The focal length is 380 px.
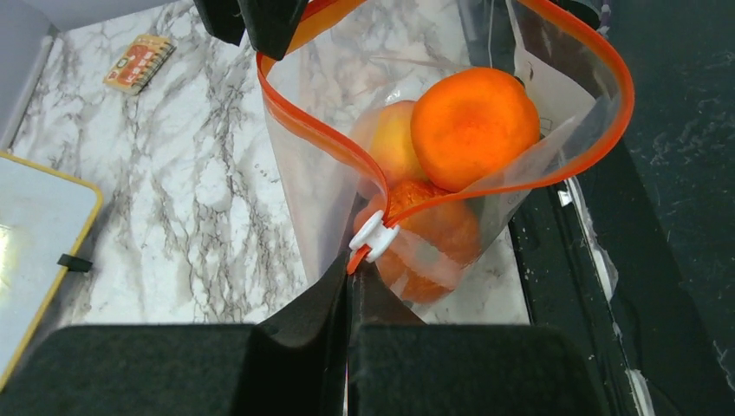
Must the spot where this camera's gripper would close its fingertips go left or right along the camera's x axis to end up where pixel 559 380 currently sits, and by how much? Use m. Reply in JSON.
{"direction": "right", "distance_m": 0.023}

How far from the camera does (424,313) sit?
1.136ft

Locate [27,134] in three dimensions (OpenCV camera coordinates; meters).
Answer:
(-0.544, -0.123, 0.589)

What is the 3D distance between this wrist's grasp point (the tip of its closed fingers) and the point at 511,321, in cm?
23.6

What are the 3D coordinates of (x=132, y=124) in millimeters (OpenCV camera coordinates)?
(-349, -129, 543)

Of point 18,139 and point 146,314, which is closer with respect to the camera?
point 146,314

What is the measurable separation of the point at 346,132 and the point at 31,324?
0.407 metres

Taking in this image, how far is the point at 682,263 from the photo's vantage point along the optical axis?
31.6cm

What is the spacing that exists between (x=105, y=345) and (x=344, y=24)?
1.867 ft

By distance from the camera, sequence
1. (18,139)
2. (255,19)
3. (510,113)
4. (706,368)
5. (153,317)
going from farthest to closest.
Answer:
(18,139)
(153,317)
(706,368)
(510,113)
(255,19)

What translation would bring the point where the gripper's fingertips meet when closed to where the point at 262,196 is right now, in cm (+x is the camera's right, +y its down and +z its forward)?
(-12.0, -3.8, 29.2)

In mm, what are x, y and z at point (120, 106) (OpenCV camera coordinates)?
(-383, -162, 567)

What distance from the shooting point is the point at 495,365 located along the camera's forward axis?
0.031m

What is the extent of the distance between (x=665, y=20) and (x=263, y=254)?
515mm

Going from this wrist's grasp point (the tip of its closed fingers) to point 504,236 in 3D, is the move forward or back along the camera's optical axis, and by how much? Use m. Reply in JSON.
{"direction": "forward", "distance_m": 0.211}

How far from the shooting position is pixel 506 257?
13.87 inches

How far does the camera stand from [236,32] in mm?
167

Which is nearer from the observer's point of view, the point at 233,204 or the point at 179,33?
the point at 233,204

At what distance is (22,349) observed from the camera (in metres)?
0.400

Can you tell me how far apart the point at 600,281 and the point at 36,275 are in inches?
22.83

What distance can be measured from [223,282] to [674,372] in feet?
1.365

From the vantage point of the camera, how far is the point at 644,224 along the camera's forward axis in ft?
1.097

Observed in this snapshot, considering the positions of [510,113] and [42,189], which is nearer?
[510,113]

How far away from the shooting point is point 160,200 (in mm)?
473

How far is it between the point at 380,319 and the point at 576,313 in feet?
0.994

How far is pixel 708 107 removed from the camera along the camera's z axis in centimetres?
36.5

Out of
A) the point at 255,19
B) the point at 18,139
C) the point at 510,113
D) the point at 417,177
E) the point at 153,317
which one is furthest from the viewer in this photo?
the point at 18,139
